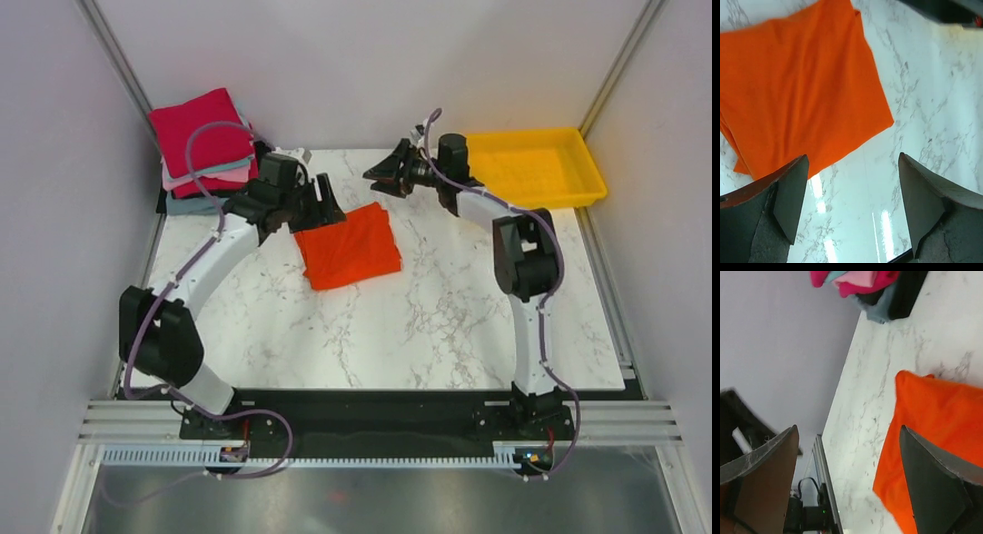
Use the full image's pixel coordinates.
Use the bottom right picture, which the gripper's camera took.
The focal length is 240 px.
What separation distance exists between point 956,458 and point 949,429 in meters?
0.18

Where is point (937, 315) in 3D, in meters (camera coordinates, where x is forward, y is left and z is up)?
(0.351, -0.126, 0.128)

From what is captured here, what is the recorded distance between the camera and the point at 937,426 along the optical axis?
0.910 feet

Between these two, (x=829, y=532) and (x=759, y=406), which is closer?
(x=829, y=532)

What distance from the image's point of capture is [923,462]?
0.331 ft

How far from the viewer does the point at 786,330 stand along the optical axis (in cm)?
68.8

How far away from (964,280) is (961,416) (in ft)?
0.60

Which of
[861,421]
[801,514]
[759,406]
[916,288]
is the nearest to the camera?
[916,288]

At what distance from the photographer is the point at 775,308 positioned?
650 mm

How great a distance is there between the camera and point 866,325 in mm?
602

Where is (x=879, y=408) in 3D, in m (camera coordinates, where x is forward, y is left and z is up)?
(0.483, -0.056, -0.012)

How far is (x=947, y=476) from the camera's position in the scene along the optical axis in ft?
0.25

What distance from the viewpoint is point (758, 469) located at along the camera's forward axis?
0.284 feet

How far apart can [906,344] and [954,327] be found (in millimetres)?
112

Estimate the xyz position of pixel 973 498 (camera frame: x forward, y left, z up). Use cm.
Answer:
(6.1, -3.1, -2.4)

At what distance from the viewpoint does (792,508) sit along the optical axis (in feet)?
2.02

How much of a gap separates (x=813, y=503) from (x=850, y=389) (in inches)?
18.36

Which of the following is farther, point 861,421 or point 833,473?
point 833,473

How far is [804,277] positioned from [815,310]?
8.8 centimetres

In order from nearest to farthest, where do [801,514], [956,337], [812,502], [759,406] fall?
[956,337], [801,514], [759,406], [812,502]

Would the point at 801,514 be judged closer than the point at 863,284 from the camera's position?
No

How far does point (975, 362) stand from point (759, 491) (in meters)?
0.27

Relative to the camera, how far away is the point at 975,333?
28.1cm
